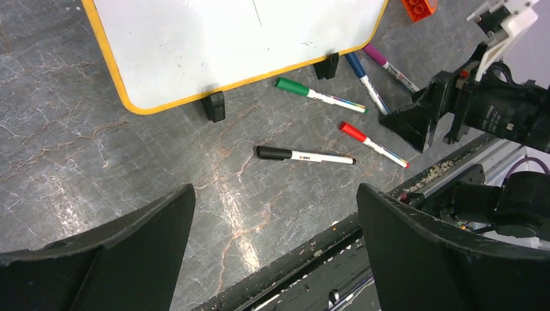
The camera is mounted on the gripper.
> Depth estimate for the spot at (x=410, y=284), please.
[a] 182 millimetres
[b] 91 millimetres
[b]
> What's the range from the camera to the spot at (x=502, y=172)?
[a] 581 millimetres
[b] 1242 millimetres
[a]
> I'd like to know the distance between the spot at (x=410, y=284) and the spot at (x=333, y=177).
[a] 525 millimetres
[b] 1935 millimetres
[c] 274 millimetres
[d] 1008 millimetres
[c]
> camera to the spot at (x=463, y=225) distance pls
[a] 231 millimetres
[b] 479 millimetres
[b]
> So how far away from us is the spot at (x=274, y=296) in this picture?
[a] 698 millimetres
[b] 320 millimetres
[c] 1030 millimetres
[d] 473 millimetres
[b]
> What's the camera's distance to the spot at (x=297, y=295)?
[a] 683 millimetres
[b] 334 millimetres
[b]
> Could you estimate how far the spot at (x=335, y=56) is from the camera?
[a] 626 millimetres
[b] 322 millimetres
[b]
